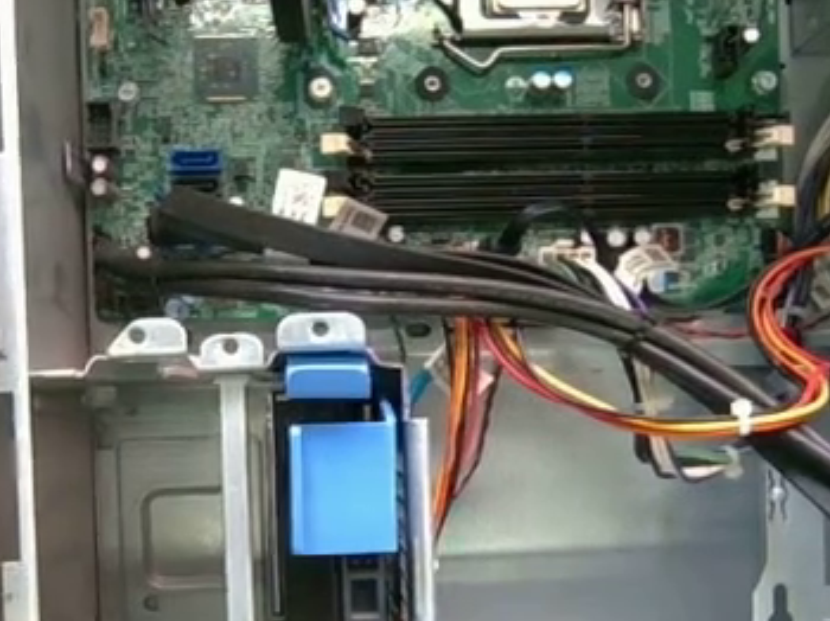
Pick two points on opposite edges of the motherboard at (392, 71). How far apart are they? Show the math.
Real size ≈ 24.6 cm
Edges: (84, 71), (779, 71)
Size in pixels = 779 - 84 = 695 px
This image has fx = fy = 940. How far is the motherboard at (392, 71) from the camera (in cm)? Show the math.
Distance from the camera = focal length × real size / size in pixels = 940 × 24.6 / 695 = 33.3 cm
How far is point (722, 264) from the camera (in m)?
0.33
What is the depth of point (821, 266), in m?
0.32
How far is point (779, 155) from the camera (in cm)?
32.1
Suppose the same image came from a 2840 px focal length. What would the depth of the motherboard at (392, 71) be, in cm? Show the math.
Distance from the camera = focal length × real size / size in pixels = 2840 × 24.6 / 695 = 100.5 cm
